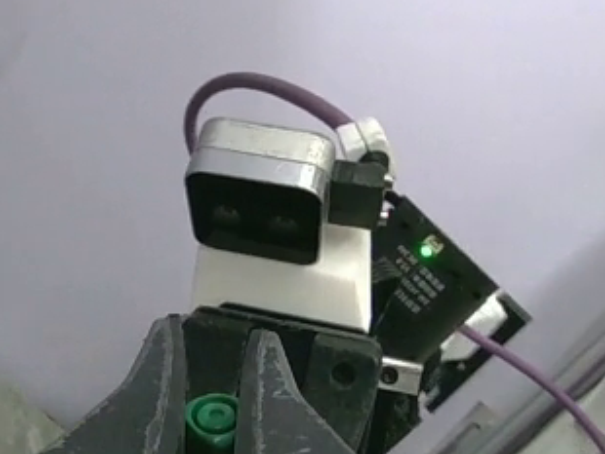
(1) Estimate how far point (149,22) lies from point (332,168) in the physical scene. I need it in m.
Solution: Taking depth into account, point (332,168) and point (149,22) are 0.584 metres apart.
(2) Farther one, point (112,246) or point (399,271)?
Solution: Measured from the camera, the farther of point (112,246) and point (399,271) is point (112,246).
(3) What distance separates point (346,20) from the camera (m)?
Solution: The distance from the camera to point (346,20) comes out to 0.766 metres.
(4) which of point (149,22) and point (332,168) does the camera see from farther away
Solution: Comparing how far point (149,22) and point (332,168) are from the camera, the farther is point (149,22).
(5) Using depth, how far is point (77,209) from point (399,271) (m)?
Solution: The distance separating point (77,209) and point (399,271) is roughly 0.557 metres.
(6) Give the depth of point (71,297) relative to the camera. I need it in m.
Solution: The z-distance from the camera to point (71,297) is 0.807 metres.
